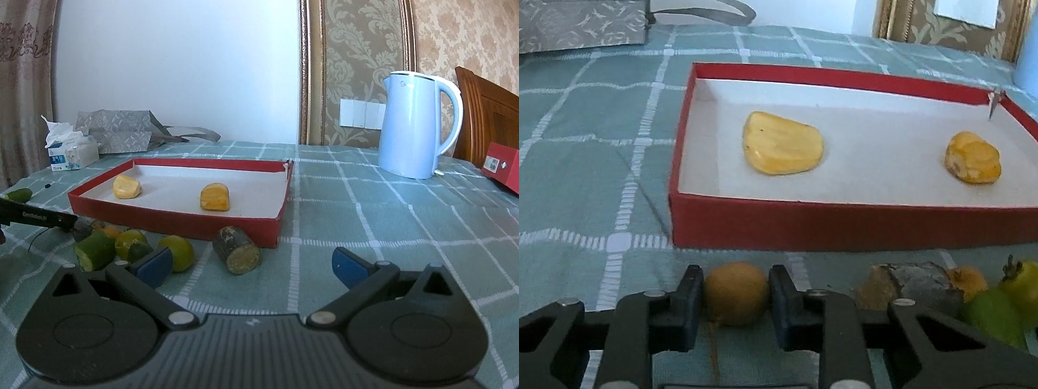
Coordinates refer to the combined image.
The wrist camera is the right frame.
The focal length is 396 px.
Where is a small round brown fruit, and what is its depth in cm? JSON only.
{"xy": [737, 292], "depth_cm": 14.3}
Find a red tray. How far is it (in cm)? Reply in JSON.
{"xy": [871, 233], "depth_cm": 19.0}
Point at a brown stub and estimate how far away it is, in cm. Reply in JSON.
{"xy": [908, 284], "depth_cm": 14.0}
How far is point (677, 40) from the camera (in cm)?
49.3
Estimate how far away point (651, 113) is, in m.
0.319
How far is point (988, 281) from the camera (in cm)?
18.4
